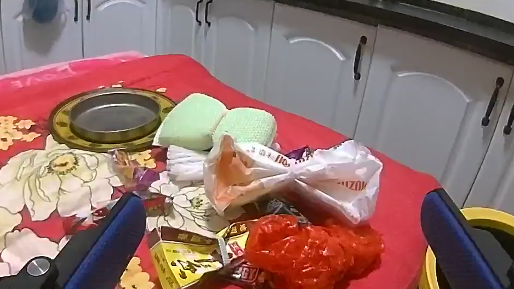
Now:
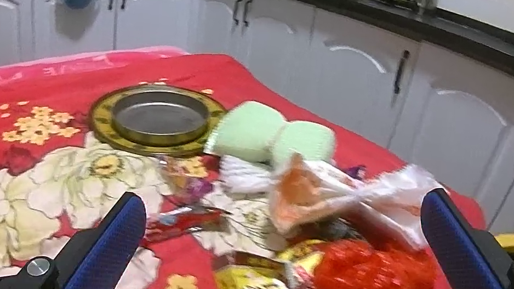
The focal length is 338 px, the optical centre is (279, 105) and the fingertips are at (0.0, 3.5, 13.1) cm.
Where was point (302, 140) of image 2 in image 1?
[242, 126]
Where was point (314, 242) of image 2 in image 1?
[252, 221]
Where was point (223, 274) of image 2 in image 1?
[156, 250]
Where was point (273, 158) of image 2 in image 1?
[213, 145]
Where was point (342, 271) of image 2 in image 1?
[268, 244]
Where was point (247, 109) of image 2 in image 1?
[191, 101]
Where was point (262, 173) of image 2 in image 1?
[203, 160]
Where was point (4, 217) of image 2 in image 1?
out of view
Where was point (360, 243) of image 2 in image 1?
[290, 217]
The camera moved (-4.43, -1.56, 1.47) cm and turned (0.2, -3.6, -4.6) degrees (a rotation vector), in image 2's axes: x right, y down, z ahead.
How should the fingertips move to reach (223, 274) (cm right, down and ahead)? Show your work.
Same point in image 1: (156, 250)
Lens distortion: too large to triangulate
Estimated depth ≈ 20.0 cm
Right of the camera ≈ -3.7 cm
Down from the camera ≈ 11.1 cm
Offset = (right, down, depth) − fingertips = (-3.7, 11.1, 20.0) − (0.0, 3.5, 13.1) = (-3.7, 7.6, 6.9) cm
Between the fingers? no
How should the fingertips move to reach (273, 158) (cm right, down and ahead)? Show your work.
Same point in image 1: (213, 145)
Lens distortion: small
Corrected for the turn = (213, 145) rotated by (-0.2, 3.6, 4.6) degrees = (232, 141)
Parallax in x = 232 − 273 = -41 px
Pixels from centre = 232 − 279 = -47 px
Depth = (focal length × move right − pixels from centre × move ahead) / parallax = (338 × (-4.43) − (-47) × 1.47) / (-41) = (-1497.34 − (-69.09)) / (-41) = -1428.25 / (-41) = 34.8 cm
Right of the camera = (x − centre x) × depth / focal length = (273 − 279) × 34.8 / 338 = -0.6 cm
Down from the camera = (y − centre y) × depth / focal length = (158 − 105) × 34.8 / 338 = 5.5 cm
Offset = (right, down, depth) − fingertips = (-0.6, 5.5, 34.8) − (0.0, 3.5, 13.1) = (-0.6, 2.0, 21.7) cm
Between the fingers? no
